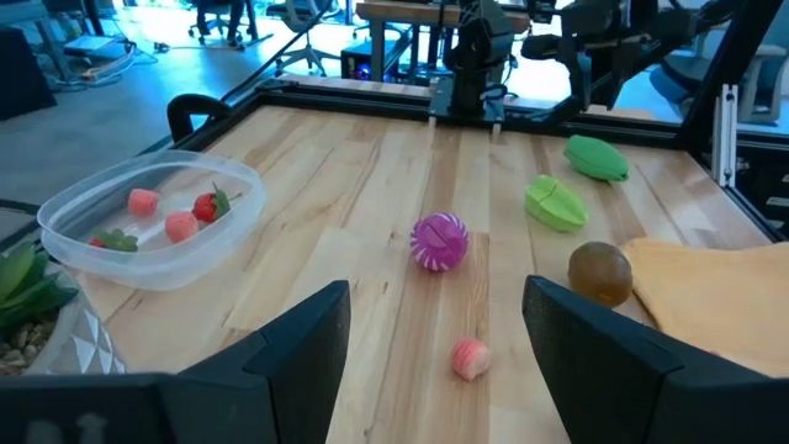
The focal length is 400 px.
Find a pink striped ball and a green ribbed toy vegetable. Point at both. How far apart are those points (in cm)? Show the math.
Pink striped ball: pixel (439, 234), depth ~ 36.4 cm
Green ribbed toy vegetable: pixel (596, 159), depth ~ 53.5 cm
Gap in the image plane ~ 24.8 cm
Depth gap = 53.5 - 36.4 = 17.1 cm
Straight-line distance = sqrt(gap in the image plane**2 + depth gap**2) = sqrt(24.8**2 + 17.1**2) = 30.1 cm
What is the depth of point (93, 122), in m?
2.749
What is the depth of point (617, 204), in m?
0.499
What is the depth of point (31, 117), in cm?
275.8
